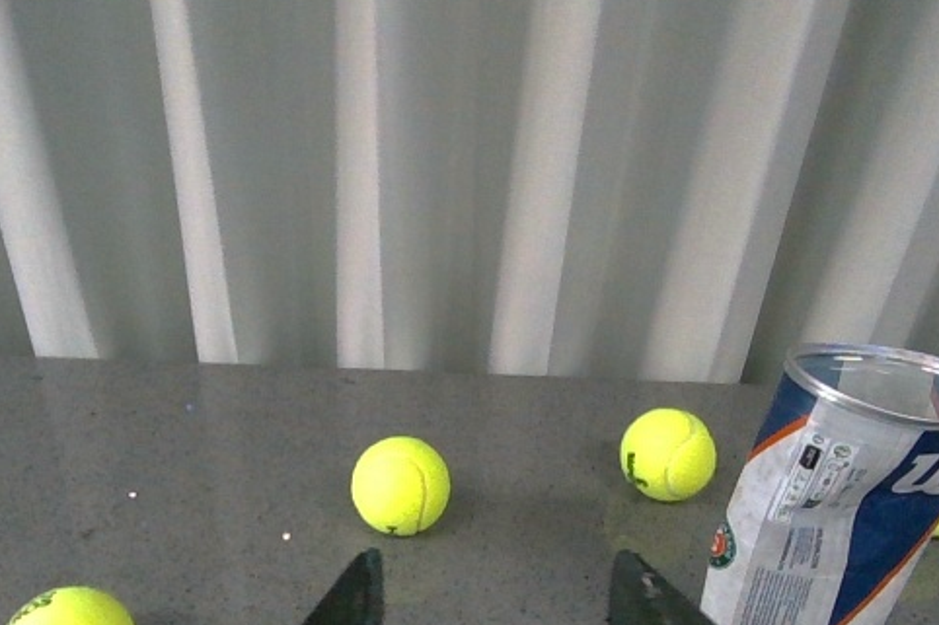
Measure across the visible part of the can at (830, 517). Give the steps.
Real size ≈ 8.3 cm
Edges: (738, 480), (921, 554)
Size in pixels = √((921 − 738)² + (554 − 480)²) = 197 px
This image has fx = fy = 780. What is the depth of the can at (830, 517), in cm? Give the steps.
Distance = focal length × real size ÷ size in pixels = 780 × 8.3 ÷ 197 = 32.9 cm
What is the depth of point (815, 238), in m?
0.70
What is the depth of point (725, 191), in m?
0.66
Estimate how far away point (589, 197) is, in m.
0.66
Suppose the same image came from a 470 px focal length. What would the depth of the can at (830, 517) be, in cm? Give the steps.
Distance = focal length × real size ÷ size in pixels = 470 × 8.3 ÷ 197 = 19.8 cm
